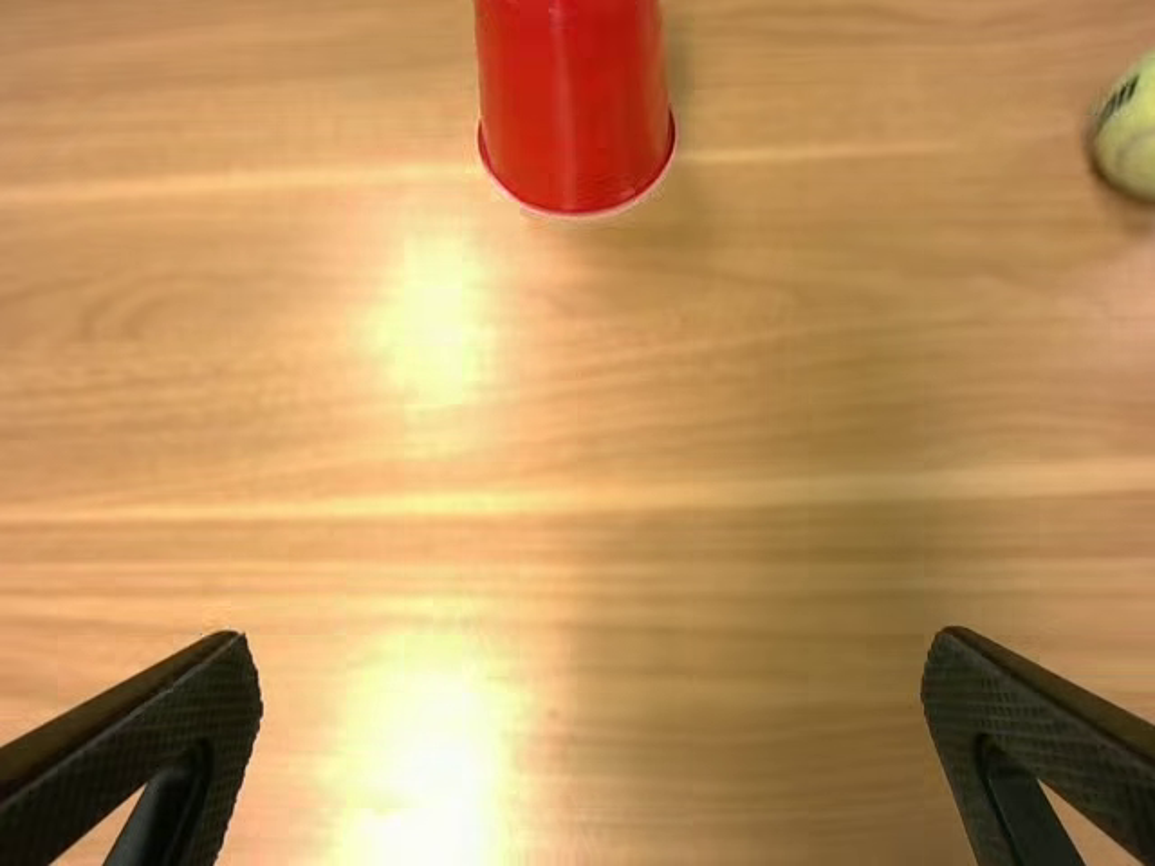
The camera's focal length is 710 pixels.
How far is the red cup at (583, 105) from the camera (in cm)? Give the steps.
True span: about 8.1 cm
Endpoints: (483, 108), (669, 103)
Span in the image = sqrt((669 - 483)^2 + (108 - 103)^2) = 186 px
Distance = focal length * true span / span in the image = 710 * 8.1 / 186 = 30.9 cm
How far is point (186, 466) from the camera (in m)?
0.298
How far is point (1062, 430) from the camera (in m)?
0.291
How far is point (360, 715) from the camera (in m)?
0.267
